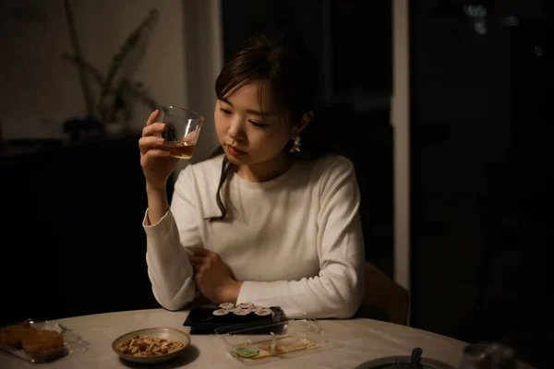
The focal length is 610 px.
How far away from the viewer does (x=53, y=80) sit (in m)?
2.84

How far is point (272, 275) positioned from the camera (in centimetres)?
170

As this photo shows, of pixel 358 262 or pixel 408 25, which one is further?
pixel 408 25

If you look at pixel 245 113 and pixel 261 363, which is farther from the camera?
pixel 245 113

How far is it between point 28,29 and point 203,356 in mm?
1893

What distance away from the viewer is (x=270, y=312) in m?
1.38

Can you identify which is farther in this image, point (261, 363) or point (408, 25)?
point (408, 25)

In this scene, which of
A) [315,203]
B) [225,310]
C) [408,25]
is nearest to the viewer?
[225,310]

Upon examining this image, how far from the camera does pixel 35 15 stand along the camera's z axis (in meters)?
2.61

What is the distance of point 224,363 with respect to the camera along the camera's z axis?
1164 millimetres

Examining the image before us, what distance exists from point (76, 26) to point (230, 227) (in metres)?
1.74

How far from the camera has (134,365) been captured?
3.81ft

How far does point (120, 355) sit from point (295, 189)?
0.75 meters

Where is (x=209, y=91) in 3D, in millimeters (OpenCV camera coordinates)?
(-358, -490, 3211)

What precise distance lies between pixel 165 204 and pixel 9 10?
1.50 metres

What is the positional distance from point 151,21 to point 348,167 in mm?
1748

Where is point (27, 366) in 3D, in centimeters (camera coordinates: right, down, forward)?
(-48, 35, 117)

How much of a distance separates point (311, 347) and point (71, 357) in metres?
0.48

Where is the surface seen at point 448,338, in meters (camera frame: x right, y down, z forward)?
(0.36, 0.32, 1.28)

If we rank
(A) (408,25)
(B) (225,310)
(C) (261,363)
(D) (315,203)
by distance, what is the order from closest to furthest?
(C) (261,363) < (B) (225,310) < (D) (315,203) < (A) (408,25)

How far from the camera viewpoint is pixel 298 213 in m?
1.72

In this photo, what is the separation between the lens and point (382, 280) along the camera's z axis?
1.98 meters

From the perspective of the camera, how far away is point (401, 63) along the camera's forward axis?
9.41ft
